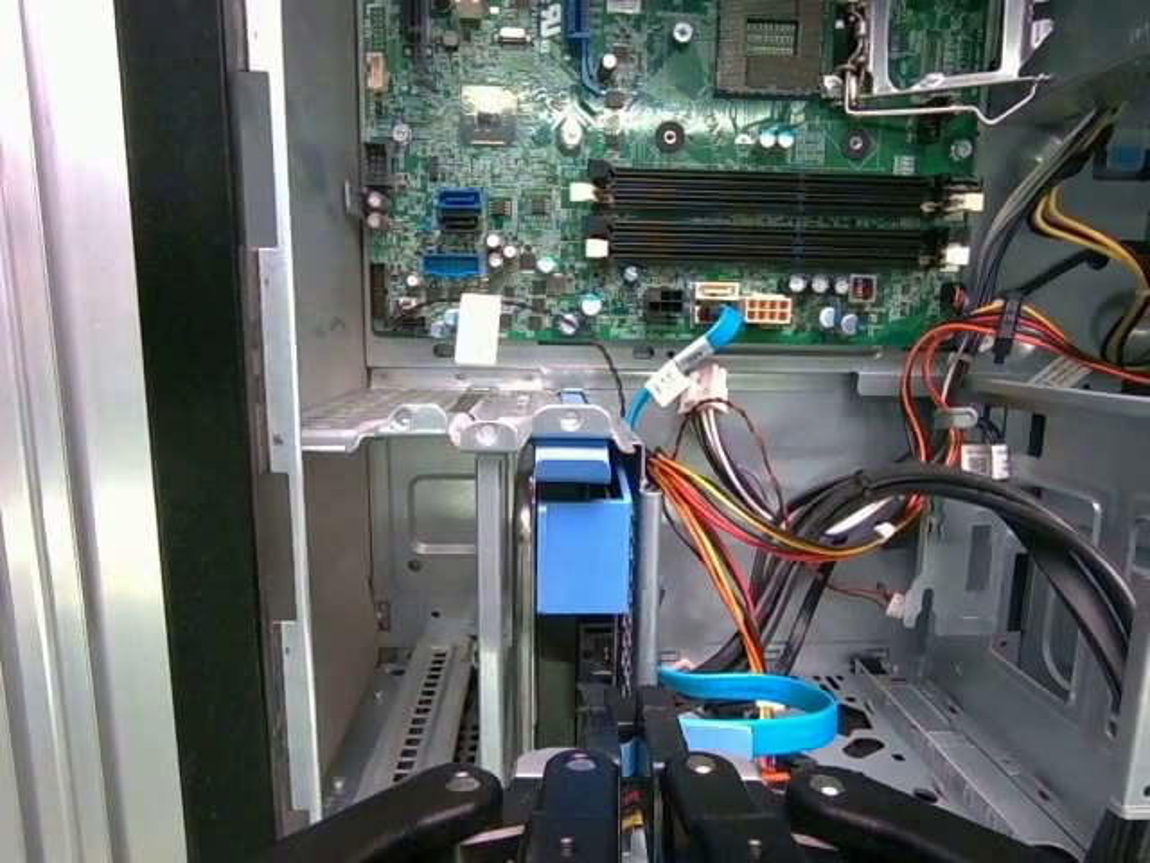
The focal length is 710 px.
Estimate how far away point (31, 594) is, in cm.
31.8
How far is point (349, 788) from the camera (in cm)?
21.6
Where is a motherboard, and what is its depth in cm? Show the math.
Location: (620, 166)
Opposite edges: (363, 172), (971, 172)
Size in pixels = 971 − 363 = 608 px
Actual size ≈ 24.2 cm
Depth = focal length × actual size / size in pixels = 710 × 24.2 / 608 = 28.3 cm
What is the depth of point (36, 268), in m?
0.30
